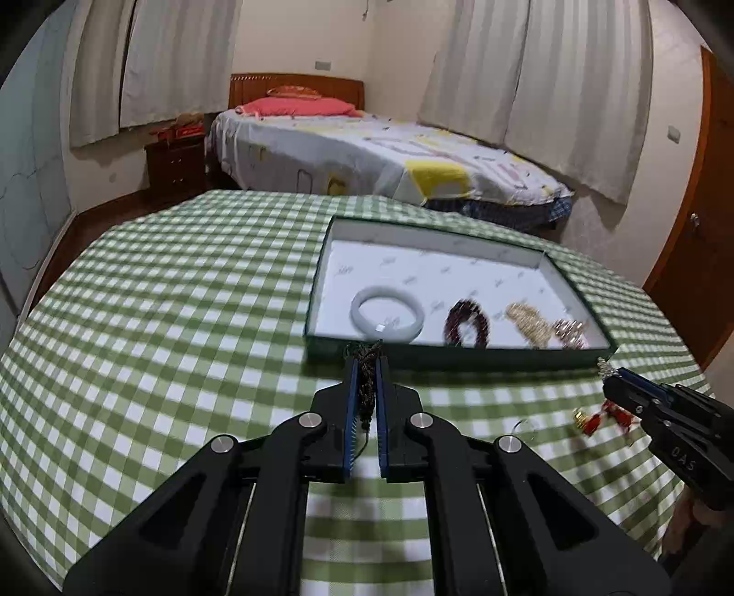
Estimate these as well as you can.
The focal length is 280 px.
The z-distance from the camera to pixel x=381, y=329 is 10 inches.
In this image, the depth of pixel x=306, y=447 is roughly 3 inches.
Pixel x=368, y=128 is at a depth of 45 inches.
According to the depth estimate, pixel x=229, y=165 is 58 inches from the camera.
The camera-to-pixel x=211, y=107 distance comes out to 62 inches.
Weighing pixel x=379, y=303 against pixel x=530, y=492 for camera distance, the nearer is pixel x=530, y=492.
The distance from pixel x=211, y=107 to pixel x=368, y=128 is 57 inches.
